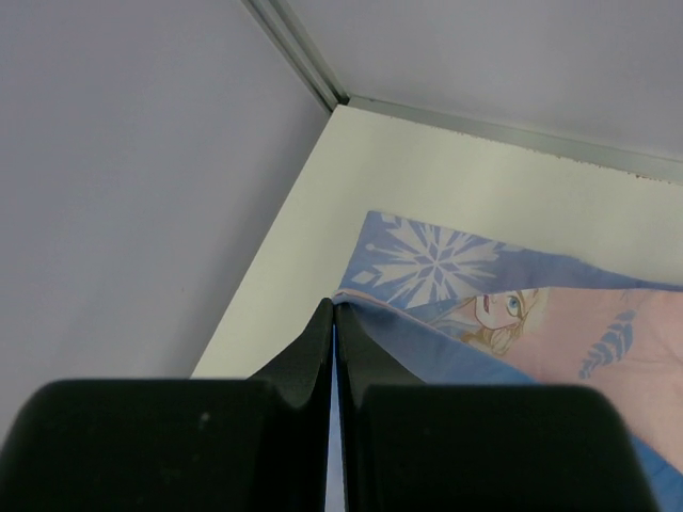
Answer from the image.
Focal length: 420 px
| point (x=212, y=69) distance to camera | 45 cm |
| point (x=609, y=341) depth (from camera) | 36 cm |
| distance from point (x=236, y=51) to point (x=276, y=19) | 6 cm |
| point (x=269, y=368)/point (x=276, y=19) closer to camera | point (x=269, y=368) |
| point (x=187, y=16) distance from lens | 41 cm |
